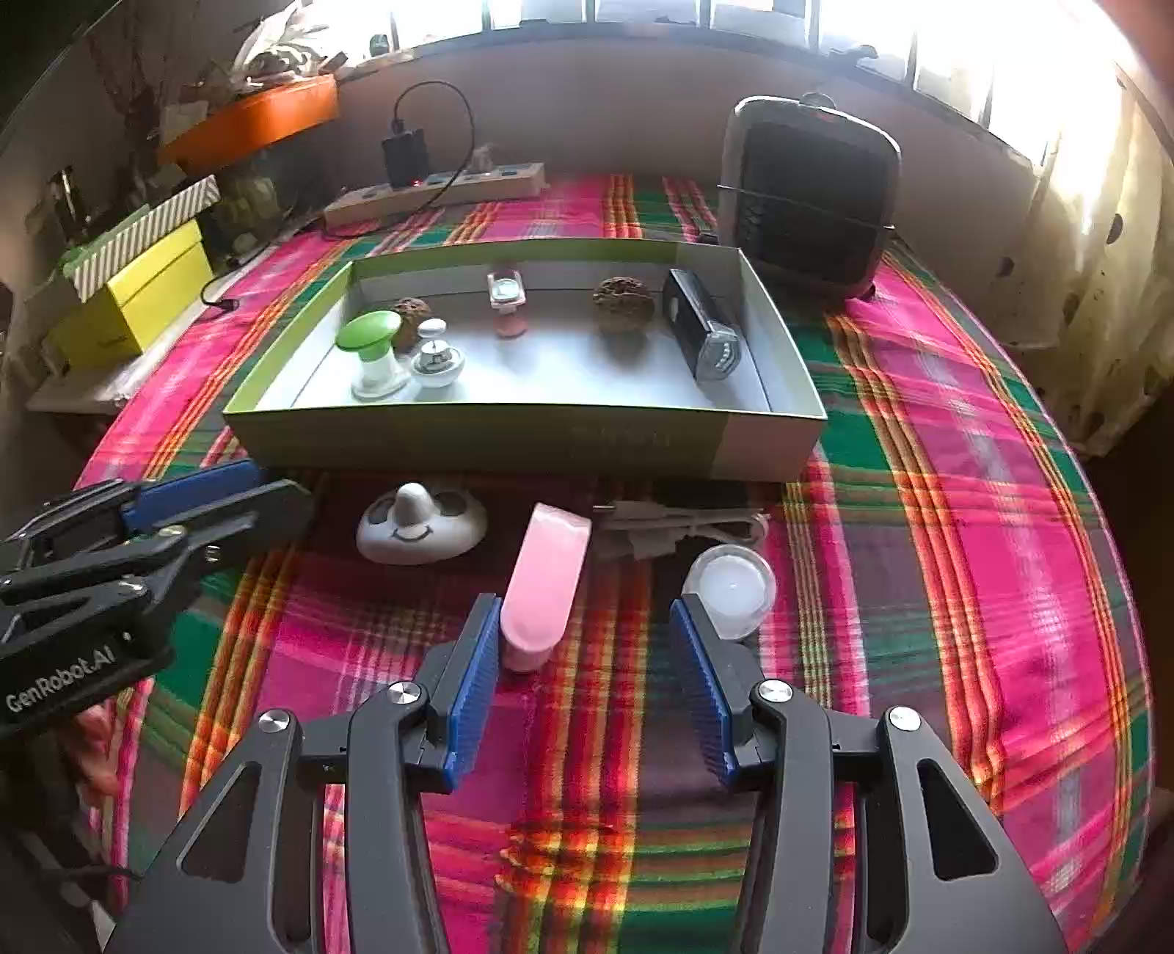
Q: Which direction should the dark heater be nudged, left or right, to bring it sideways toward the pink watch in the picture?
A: Left.
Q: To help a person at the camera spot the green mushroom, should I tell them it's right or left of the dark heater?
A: Left.
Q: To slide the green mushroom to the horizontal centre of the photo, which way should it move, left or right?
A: Right.
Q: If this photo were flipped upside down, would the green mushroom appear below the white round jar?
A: Yes.
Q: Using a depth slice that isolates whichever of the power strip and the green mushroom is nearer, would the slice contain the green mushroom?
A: Yes.
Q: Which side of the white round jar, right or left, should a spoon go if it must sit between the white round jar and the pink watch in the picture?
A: Left.
